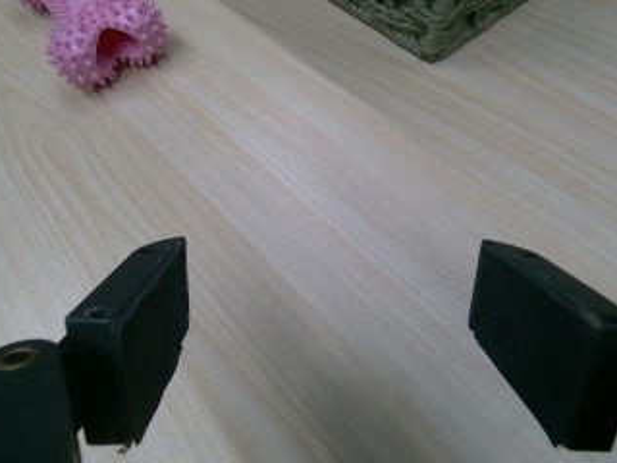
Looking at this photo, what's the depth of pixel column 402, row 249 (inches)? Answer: 6.2
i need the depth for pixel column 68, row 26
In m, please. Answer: 0.191
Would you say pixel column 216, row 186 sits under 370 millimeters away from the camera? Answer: yes
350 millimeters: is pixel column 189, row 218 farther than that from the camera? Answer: no
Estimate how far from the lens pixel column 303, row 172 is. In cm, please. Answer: 17.6
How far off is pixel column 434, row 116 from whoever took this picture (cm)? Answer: 18.7
